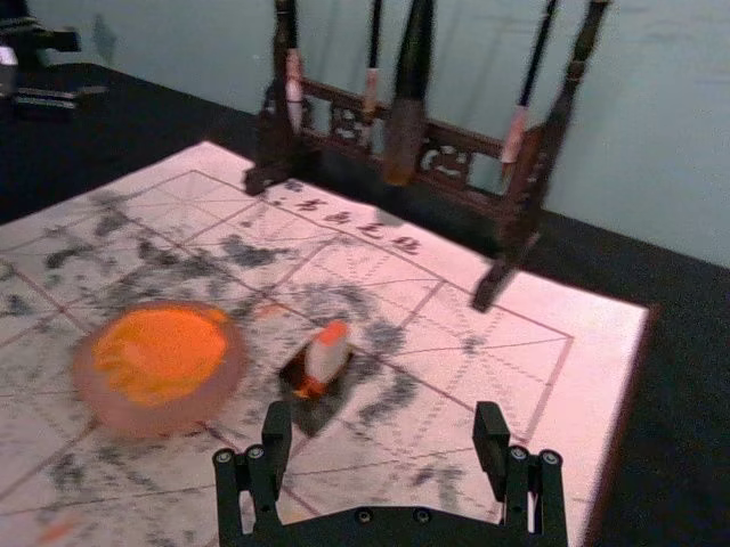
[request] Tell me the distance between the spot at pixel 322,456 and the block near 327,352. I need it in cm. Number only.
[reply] 7.5
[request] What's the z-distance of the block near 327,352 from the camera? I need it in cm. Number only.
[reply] 20.2
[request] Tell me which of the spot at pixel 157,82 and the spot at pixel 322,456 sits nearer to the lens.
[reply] spot at pixel 322,456
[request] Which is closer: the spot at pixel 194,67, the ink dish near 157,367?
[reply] ink dish near 157,367
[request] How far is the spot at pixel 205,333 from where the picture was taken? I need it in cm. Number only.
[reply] 28.0
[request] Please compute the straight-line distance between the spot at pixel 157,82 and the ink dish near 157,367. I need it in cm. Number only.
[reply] 58.4
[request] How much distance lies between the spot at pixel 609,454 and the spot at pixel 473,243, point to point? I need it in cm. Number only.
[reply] 19.8
